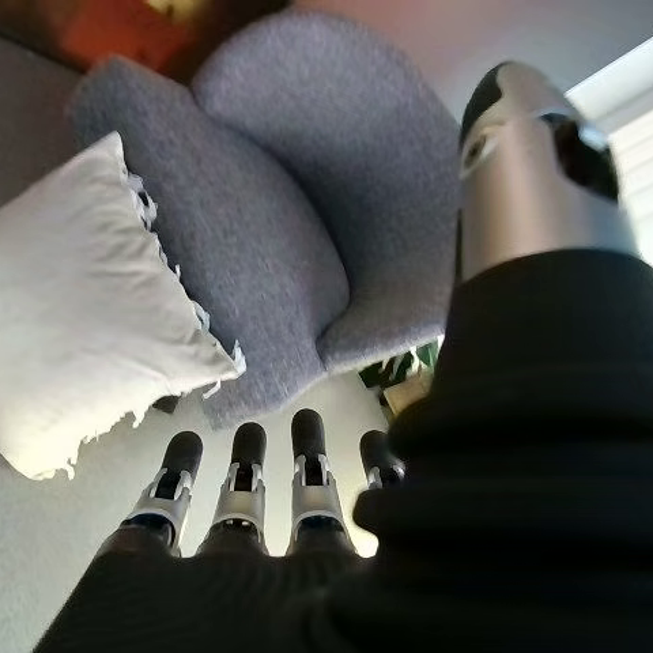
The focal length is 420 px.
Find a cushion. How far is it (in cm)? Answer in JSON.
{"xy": [55, 309], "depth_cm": 51.8}
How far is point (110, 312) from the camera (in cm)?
51.8
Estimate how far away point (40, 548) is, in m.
0.597
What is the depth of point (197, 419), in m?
0.903
